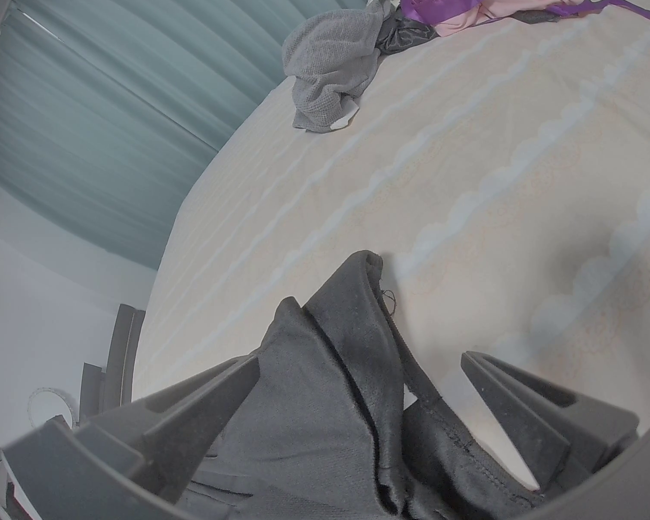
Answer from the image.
* **the spot at column 359, row 74 depth (from camera):** 26cm
* **the spot at column 490, row 388 to the spot at column 359, row 74 dist:** 38cm
* **the spot at column 497, row 80 depth (from camera):** 12cm
